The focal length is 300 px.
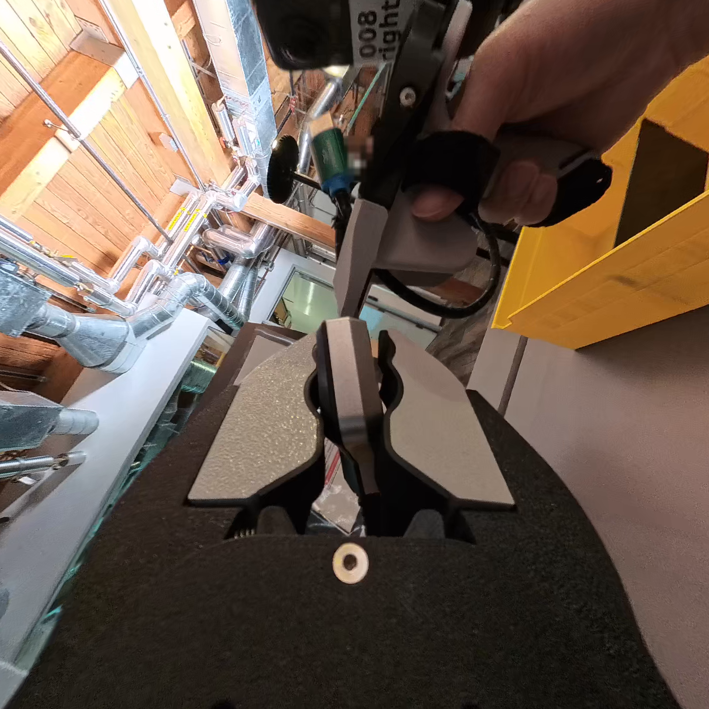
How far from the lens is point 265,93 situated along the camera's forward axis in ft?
8.423

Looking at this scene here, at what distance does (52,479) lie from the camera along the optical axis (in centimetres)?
244.5

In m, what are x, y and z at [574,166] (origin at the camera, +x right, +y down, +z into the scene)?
(0.108, -0.092, 0.146)

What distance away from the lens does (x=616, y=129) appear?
0.139m

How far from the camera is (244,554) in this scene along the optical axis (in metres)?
0.050

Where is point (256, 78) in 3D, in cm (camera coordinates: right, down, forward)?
(-78.6, -222.0, 239.2)

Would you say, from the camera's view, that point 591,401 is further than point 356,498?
No

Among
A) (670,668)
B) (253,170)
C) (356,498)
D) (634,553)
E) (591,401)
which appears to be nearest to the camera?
(670,668)

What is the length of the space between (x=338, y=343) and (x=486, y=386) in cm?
54.2

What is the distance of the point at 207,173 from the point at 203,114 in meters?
0.523

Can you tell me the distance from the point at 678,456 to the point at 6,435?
291.3cm

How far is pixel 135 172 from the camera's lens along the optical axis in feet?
8.771

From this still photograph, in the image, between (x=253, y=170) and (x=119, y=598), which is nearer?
(x=119, y=598)

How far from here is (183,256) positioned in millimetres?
2988

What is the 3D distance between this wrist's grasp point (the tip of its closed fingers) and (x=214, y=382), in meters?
0.519

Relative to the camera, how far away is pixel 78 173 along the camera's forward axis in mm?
2260

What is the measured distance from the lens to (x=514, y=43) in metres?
0.113

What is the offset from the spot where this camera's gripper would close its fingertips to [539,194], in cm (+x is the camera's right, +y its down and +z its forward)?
(9.4, -7.2, 0.5)

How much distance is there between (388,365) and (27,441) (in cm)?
294.0

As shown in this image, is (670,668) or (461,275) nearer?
(670,668)

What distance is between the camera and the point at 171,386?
2.707 meters

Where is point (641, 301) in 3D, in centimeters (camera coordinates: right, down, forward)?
(25.1, -4.7, 26.0)

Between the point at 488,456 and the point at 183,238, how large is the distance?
10.769ft

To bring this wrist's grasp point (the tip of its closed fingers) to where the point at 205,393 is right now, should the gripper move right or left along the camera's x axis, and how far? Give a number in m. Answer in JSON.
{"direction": "left", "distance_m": 0.282}

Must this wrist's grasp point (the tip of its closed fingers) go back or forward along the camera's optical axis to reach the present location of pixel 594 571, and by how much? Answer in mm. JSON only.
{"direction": "back", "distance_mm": 92}

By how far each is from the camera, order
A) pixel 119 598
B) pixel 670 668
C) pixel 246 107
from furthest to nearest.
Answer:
pixel 246 107 > pixel 670 668 > pixel 119 598

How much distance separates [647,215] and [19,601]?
3967 mm
